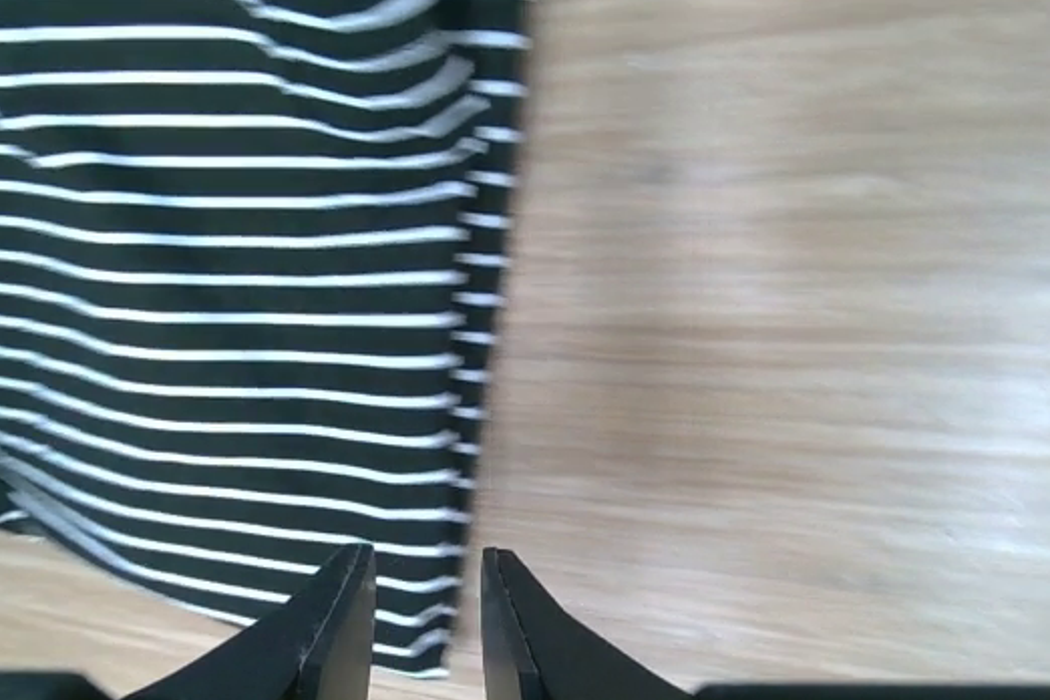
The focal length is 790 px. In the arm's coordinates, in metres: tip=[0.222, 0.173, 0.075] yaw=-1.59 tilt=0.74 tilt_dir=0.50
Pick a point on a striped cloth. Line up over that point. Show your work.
Striped cloth: at (200, 218)
Going straight down, the gripper lands at: (527, 482)
Gap right in the image: about -0.088 m
Gap up in the image: about 0.067 m
Image right, in the arm's axes = (cos(yaw), sin(yaw)) = (cos(-1.59), sin(-1.59)) = (-0.019, -1.000)
Image up, in the arm's axes = (-sin(yaw), cos(yaw)) = (1.000, -0.019)
Move = gap right * image right + gap up * image up = -0.088 * (-0.019, -1.000) + 0.067 * (1.000, -0.019) = (0.069, 0.087) m
Target = tip + move = (0.222, 0.173) + (0.069, 0.087) = (0.291, 0.260) m
Length of the move = sqrt(0.069^2 + 0.087^2) = 0.111 m
Lined up already (within 0.02 m)? 0.111 >= 0.02, so no
